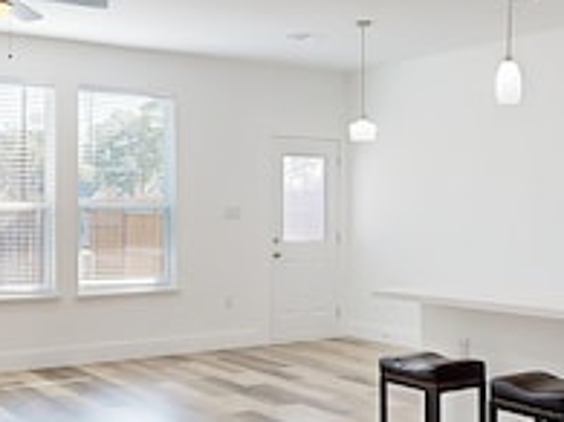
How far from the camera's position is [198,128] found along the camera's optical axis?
8775mm

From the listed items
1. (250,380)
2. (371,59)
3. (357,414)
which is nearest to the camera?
(357,414)

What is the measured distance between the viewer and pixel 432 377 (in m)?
4.14

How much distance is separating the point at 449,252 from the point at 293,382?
7.02 ft

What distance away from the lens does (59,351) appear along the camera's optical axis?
8067 mm

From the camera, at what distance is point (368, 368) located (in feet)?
24.9

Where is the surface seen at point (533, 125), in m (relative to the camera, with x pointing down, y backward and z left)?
(-0.68, -7.43, -2.01)

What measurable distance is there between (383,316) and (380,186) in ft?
4.16

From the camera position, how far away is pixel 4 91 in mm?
7932

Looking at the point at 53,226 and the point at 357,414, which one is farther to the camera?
the point at 53,226

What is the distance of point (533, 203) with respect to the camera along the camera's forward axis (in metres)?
7.43

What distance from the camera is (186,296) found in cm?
872

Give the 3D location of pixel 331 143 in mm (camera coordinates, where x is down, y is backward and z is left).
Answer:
(-675, -9575, -512)

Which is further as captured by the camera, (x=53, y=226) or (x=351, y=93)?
(x=351, y=93)

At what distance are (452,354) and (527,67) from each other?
3.57 metres

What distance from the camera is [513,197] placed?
763cm

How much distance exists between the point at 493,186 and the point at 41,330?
3892 millimetres

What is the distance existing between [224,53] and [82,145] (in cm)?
146

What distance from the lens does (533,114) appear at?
743cm

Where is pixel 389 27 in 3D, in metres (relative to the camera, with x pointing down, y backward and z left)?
(-1.39, -7.24, -0.83)

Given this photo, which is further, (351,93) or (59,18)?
(351,93)

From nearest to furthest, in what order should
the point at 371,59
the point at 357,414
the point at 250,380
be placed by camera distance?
the point at 357,414, the point at 250,380, the point at 371,59

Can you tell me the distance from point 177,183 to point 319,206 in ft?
5.21
